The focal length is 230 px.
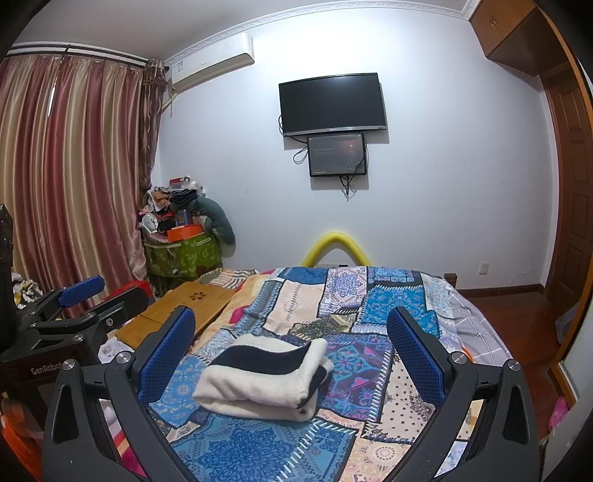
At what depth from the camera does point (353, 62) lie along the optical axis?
4.074 ft

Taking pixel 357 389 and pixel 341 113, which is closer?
pixel 357 389

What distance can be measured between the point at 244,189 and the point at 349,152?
2.867 ft

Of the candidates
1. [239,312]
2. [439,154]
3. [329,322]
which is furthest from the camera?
[439,154]

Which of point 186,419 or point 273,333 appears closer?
point 186,419

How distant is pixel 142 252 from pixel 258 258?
40.77 inches

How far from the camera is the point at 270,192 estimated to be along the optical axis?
1.73 m

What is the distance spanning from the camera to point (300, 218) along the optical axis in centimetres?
172.0

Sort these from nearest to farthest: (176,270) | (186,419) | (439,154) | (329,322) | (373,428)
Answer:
(373,428) → (186,419) → (329,322) → (439,154) → (176,270)

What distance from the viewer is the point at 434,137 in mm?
1243

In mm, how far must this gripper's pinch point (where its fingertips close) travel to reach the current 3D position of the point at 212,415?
359

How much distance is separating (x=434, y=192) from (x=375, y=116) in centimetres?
67.2

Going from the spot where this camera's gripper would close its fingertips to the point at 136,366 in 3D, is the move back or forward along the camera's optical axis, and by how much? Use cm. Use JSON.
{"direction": "back", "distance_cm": 6.6}

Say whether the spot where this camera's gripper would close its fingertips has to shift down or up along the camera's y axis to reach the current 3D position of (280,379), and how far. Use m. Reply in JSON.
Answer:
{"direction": "down", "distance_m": 0.169}

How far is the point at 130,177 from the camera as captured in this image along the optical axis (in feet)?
5.26

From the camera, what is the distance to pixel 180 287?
3.433ft

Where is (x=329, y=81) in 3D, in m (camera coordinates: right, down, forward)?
(0.281, -1.148, 1.283)

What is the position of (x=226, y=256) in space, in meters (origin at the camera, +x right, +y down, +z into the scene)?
(-0.569, 0.096, 2.022)

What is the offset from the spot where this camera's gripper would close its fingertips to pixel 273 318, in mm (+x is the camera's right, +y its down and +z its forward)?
(-56, 207, 618)

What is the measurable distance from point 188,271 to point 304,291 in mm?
1097

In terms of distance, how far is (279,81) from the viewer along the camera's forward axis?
4.743 feet

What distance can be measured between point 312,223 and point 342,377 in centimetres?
137.2

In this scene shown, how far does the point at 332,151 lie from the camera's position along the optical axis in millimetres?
1432

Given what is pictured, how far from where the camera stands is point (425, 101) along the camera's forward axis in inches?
46.29

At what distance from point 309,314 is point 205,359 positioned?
388mm

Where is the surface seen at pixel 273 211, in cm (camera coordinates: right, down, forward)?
(-12.3, -27.2, 176.6)

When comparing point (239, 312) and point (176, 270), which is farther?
point (176, 270)
